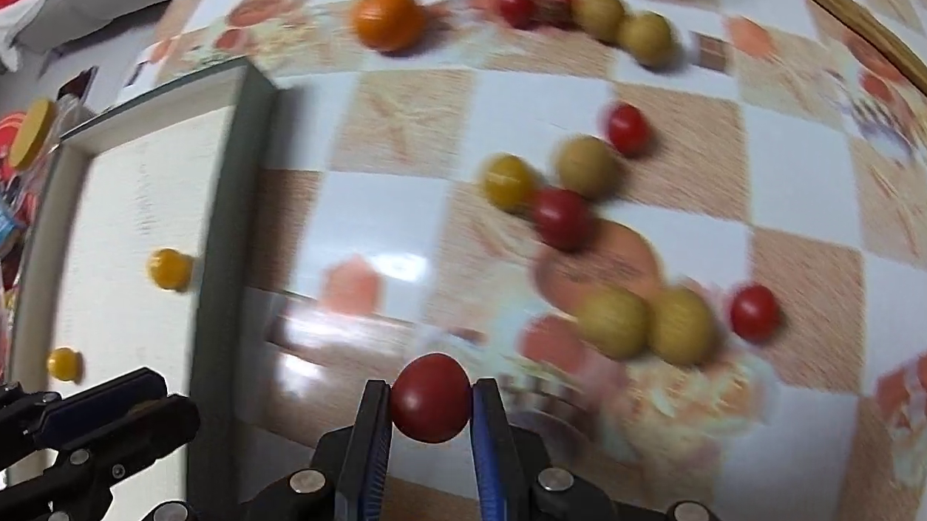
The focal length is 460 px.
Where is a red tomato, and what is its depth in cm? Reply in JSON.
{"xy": [430, 398], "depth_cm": 11.2}
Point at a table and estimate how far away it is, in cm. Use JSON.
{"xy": [809, 190], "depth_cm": 14.9}
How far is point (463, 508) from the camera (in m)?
0.161
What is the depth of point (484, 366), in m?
0.173
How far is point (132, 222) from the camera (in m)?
0.249
